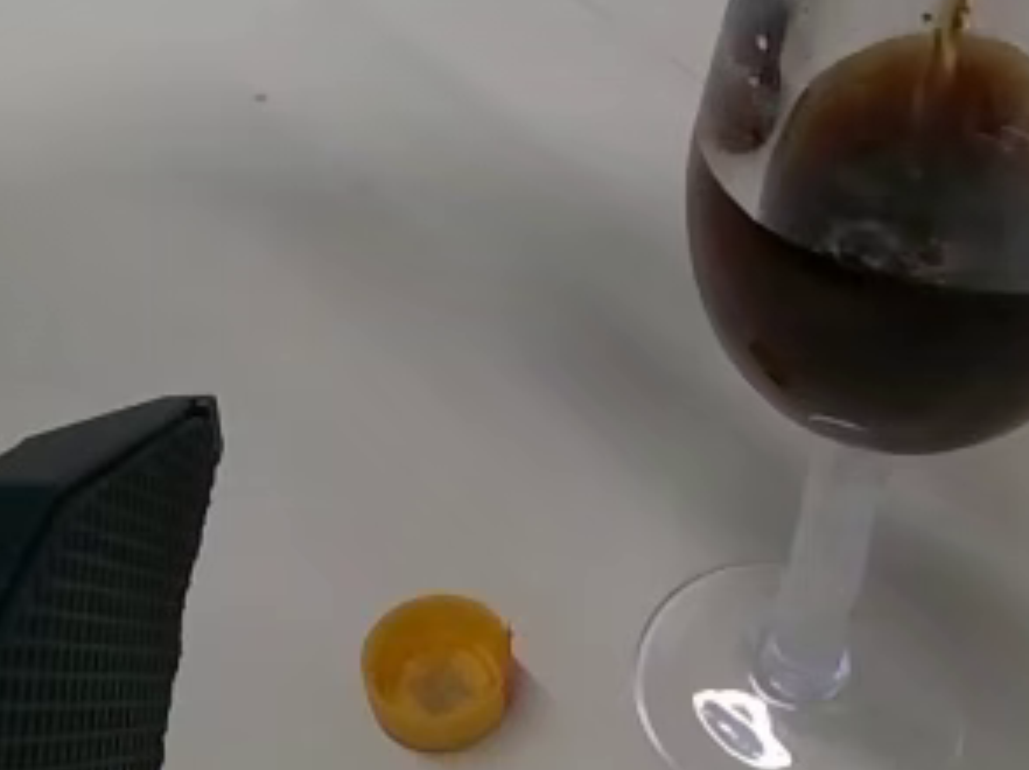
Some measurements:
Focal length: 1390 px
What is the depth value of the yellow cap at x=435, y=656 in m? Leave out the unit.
0.293
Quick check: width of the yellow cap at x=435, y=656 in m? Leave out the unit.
0.030
